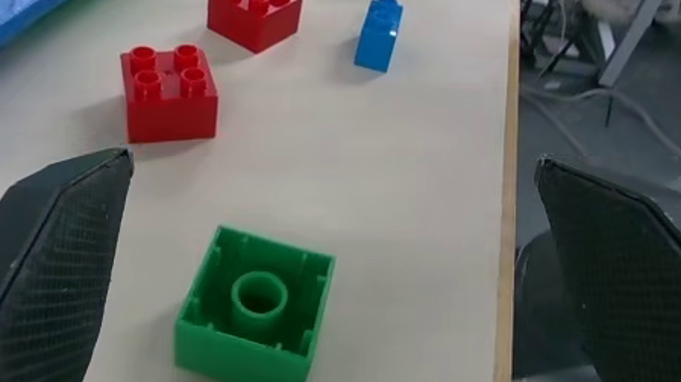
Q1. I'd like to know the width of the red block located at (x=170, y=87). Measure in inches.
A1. 1.2

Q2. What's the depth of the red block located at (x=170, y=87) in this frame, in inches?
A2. 8.4

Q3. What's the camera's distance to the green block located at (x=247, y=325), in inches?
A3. 5.6

